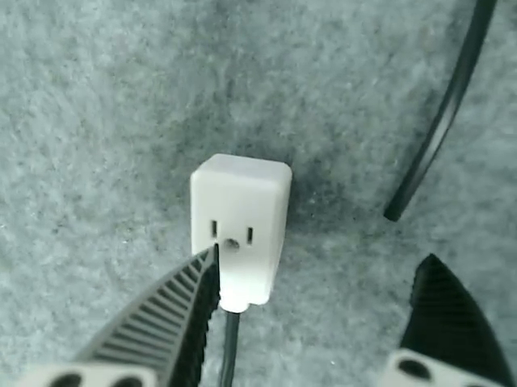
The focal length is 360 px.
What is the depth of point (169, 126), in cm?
14.2
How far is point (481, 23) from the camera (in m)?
0.105
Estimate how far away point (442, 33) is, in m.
0.113
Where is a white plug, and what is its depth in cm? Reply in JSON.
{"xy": [239, 193], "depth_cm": 11.6}
